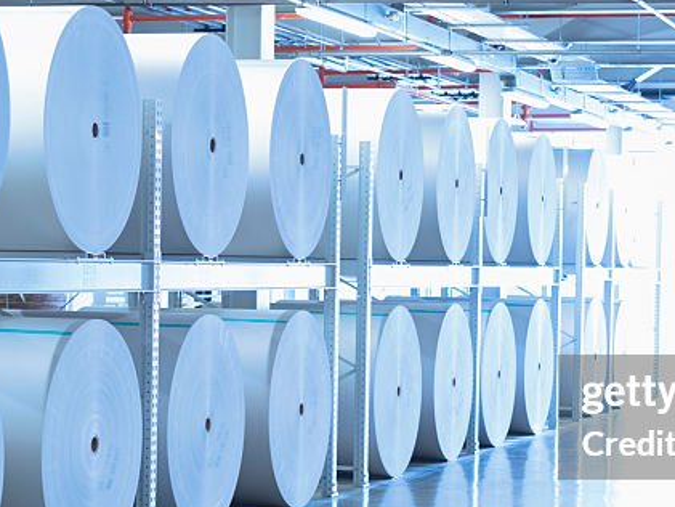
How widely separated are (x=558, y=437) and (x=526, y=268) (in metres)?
1.55

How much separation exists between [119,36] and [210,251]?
1592 millimetres

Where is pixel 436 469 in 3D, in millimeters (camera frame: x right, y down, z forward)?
(746, 1618, 13037)

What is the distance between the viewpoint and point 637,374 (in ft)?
66.4

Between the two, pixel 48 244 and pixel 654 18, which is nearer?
pixel 48 244

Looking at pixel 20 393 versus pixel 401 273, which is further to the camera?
pixel 401 273

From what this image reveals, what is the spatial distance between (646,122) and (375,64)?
468 cm

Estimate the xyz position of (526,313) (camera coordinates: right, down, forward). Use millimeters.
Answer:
(1735, 551, 15942)

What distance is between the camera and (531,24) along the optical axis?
17808 mm

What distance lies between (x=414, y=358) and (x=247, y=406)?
2.66 metres

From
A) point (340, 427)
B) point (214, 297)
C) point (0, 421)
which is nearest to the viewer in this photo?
point (0, 421)

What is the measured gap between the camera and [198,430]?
9.49 meters

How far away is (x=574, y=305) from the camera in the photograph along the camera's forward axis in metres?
17.4

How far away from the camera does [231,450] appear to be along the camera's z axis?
32.4 feet

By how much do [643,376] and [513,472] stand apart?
7627mm

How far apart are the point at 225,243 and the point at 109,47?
5.61 ft

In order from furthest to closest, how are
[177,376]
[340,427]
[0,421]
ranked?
[340,427], [177,376], [0,421]

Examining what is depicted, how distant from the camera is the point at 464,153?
45.3 feet

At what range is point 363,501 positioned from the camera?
11.1 m

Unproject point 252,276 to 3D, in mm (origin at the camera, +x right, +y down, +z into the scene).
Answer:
(-490, 135, 10100)

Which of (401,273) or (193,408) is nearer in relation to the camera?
(193,408)

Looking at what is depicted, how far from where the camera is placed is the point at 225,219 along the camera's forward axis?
982cm

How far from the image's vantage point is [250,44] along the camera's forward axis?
14943 mm
